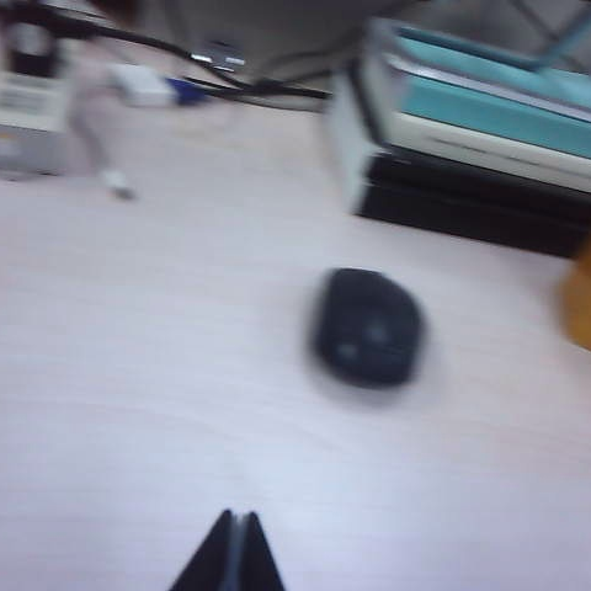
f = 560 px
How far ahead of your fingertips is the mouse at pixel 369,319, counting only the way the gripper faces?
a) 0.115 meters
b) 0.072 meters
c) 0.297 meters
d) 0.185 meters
d) 0.185 meters
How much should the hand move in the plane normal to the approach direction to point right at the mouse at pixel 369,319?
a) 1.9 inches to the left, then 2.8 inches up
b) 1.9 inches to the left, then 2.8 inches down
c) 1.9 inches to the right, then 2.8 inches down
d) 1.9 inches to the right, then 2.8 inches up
c) 1.9 inches to the right, then 2.8 inches down
